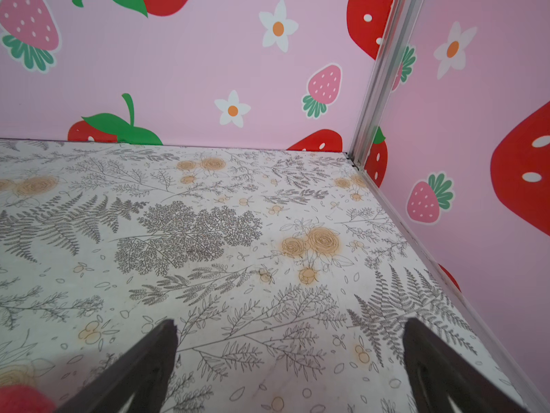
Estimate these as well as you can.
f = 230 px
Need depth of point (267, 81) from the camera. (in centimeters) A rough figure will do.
41
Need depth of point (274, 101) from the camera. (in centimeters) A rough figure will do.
43
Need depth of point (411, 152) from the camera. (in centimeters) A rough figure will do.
38
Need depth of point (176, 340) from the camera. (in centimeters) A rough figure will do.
10
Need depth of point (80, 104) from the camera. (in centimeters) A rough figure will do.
40
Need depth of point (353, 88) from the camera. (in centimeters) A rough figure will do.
44
